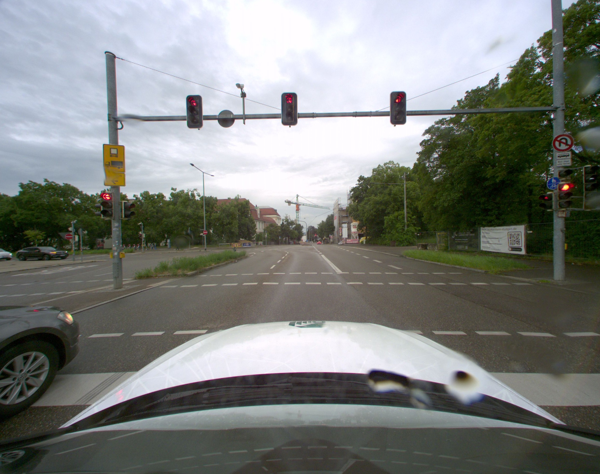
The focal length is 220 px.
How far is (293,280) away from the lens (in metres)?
7.99

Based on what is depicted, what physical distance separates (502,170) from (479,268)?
21.7ft

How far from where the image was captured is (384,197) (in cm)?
3811

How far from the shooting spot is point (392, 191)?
35.7 metres

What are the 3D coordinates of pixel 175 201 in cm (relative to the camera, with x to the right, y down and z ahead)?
(-3351, -875, 5832)

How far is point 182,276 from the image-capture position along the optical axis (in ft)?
31.8

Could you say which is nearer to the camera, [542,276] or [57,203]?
[542,276]

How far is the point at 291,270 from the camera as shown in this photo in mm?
10447

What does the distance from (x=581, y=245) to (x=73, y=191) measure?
223 ft

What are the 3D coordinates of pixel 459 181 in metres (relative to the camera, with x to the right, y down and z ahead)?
(12.18, -4.17, 17.60)

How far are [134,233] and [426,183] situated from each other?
2176 inches

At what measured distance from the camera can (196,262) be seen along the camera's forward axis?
10916 mm

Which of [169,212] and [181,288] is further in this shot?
[169,212]

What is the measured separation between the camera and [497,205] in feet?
49.9

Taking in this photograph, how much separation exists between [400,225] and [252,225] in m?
38.7

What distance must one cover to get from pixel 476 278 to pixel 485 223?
10.0 meters

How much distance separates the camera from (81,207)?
44.3m

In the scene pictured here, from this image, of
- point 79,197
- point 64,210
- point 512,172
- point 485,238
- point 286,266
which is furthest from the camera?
point 79,197

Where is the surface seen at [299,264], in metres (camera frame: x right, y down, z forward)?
(-0.25, 1.64, 12.75)

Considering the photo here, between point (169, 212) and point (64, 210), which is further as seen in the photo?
point (169, 212)

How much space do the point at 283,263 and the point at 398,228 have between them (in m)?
25.7

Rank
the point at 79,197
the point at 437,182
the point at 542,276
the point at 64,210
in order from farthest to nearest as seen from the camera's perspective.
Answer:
the point at 79,197, the point at 64,210, the point at 437,182, the point at 542,276

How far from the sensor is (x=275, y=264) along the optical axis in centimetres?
1325
